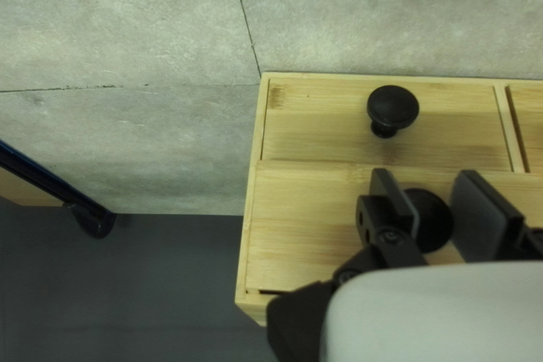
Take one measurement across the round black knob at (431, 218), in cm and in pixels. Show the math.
Real size ≈ 2.8 cm
Edges: (425, 189), (439, 248)
Apparent size = √((439 − 425)² + (248 − 189)²) = 61 px
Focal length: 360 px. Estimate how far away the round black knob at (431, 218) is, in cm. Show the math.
Distance from the camera = focal length × real size / apparent size = 360 × 2.8 / 61 = 16.5 cm
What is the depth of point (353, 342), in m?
0.067
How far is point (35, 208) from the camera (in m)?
0.670
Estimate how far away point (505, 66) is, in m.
0.243
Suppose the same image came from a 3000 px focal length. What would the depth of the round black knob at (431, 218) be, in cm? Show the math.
Distance from the camera = focal length × real size / apparent size = 3000 × 2.8 / 61 = 137.7 cm
